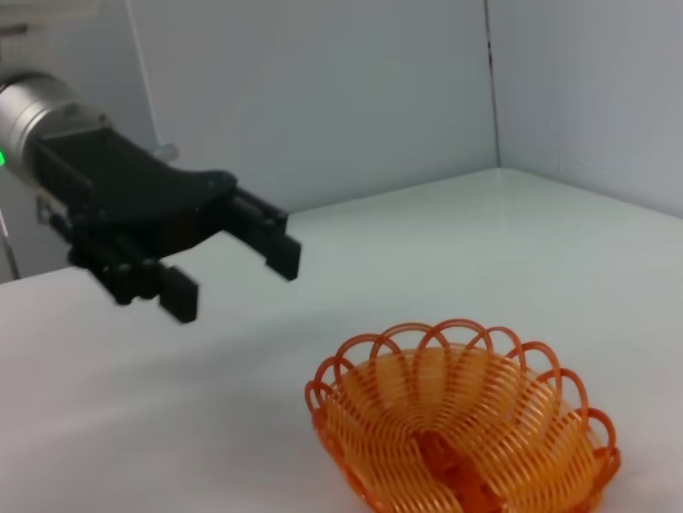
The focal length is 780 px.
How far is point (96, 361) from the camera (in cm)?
54.9
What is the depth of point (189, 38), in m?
0.782
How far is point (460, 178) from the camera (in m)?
0.912
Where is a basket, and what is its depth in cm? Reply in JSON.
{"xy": [461, 429], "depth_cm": 38.6}
